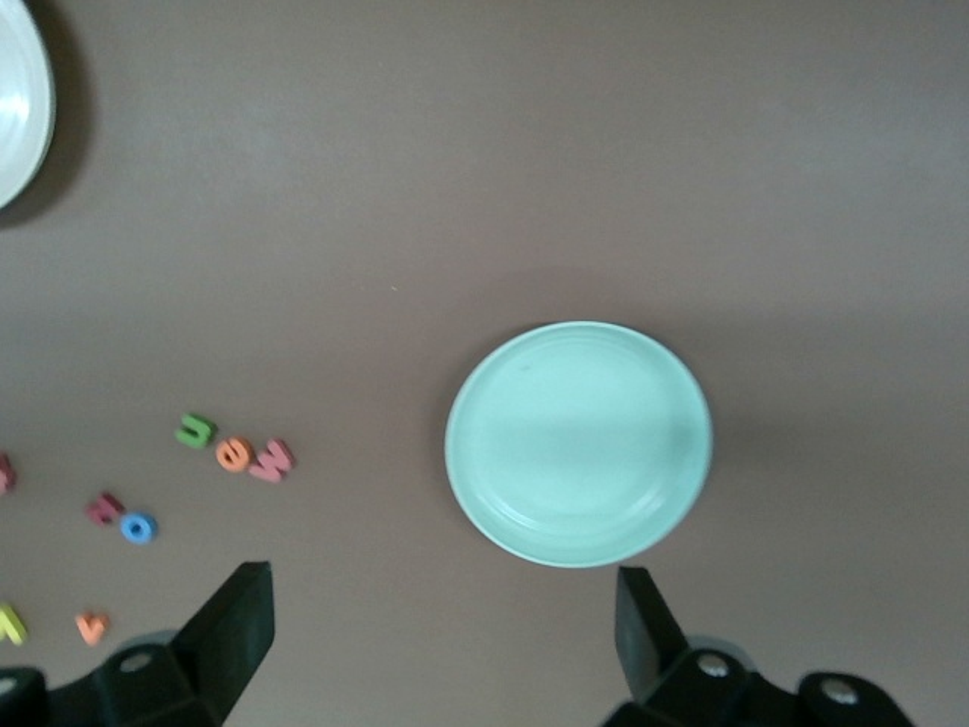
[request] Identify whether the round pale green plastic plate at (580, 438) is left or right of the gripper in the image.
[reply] Right.
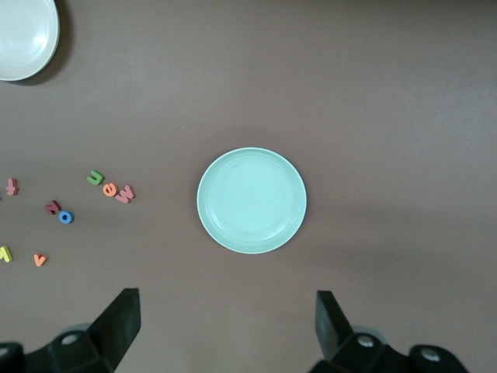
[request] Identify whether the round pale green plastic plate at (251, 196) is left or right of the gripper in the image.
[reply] Right.
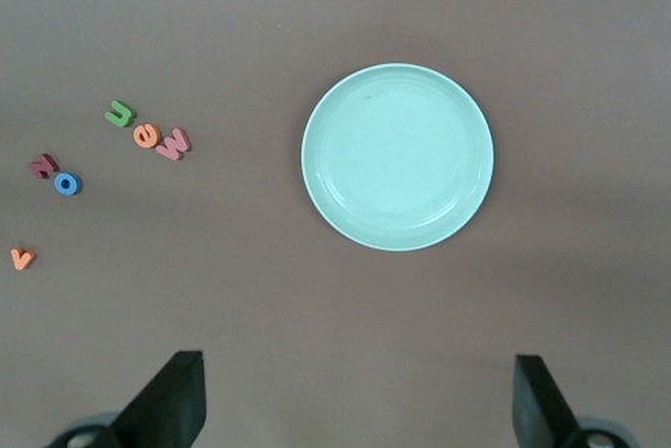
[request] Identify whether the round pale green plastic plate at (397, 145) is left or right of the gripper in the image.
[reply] Right.
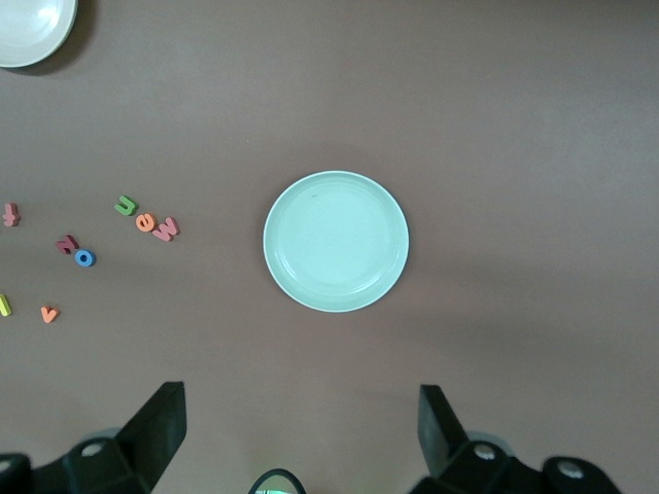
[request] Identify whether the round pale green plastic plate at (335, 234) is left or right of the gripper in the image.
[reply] Right.
